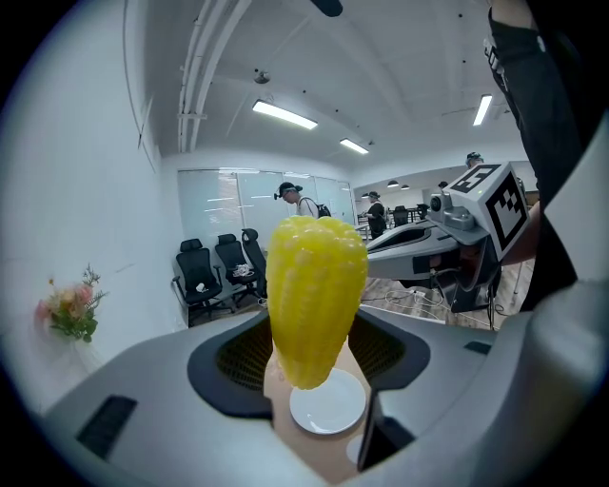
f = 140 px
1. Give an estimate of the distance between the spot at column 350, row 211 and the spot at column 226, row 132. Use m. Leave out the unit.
4.05
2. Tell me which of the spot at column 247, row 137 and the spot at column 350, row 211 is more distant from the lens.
spot at column 350, row 211
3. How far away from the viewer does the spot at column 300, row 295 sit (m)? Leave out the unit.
0.06
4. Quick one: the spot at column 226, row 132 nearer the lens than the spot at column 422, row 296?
No
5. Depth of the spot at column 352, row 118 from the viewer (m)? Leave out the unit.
2.38
